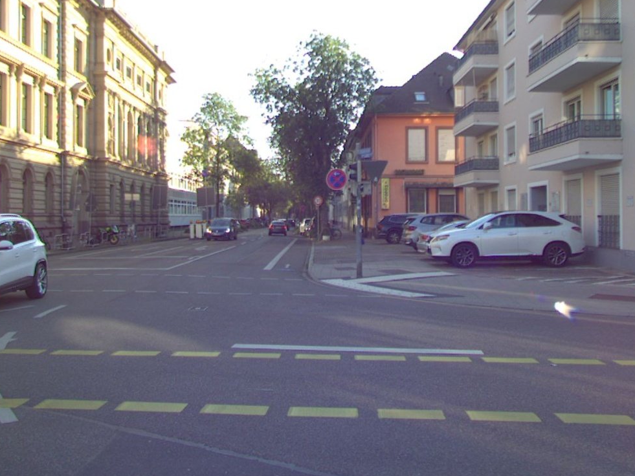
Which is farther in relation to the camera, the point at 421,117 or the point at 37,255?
the point at 421,117

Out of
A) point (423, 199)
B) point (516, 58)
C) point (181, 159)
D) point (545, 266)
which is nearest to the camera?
point (545, 266)

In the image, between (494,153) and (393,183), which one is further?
(393,183)

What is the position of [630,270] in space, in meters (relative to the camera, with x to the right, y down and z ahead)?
(8.43, 0.81, 17.86)

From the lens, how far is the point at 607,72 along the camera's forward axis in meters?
19.1

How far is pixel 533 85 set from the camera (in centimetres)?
2196

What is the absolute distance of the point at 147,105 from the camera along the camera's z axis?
192 feet

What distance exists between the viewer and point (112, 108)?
159 feet

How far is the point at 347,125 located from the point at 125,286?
2793 cm

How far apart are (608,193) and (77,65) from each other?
37071mm

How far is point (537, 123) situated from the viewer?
2577 cm

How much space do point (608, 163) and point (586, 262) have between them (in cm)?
308

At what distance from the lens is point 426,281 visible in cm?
1621

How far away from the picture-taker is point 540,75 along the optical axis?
21116 mm

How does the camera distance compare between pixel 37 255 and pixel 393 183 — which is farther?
pixel 393 183

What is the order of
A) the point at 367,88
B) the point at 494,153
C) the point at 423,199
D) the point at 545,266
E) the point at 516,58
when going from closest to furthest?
the point at 545,266 → the point at 516,58 → the point at 494,153 → the point at 367,88 → the point at 423,199

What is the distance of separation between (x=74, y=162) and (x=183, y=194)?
36.0 metres

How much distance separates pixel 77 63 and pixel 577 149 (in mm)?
36610

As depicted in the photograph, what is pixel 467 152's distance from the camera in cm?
3674

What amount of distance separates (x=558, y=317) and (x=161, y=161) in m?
57.2

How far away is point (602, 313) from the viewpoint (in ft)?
36.6

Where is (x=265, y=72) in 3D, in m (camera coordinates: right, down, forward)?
(-3.39, -10.54, 41.60)

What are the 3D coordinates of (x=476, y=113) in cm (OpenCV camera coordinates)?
(738, -566, 3017)
